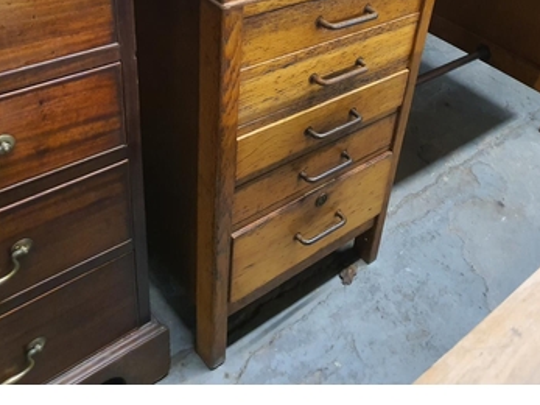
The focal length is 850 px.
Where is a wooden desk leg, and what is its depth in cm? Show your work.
Location: (217, 173)
Edge pixels: (210, 366), (220, 11)
Span in pixels = sqrt((220 - 210)**2 + (366 - 11)**2) = 355 px
True span ~ 68.1 cm
Distance from the camera = focal length * true span / span in pixels = 850 * 68.1 / 355 = 163.1 cm
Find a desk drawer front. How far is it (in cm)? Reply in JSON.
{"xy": [330, 17], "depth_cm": 163.6}
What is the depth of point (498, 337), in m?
1.170
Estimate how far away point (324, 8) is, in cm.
161.2
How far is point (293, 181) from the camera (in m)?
1.810
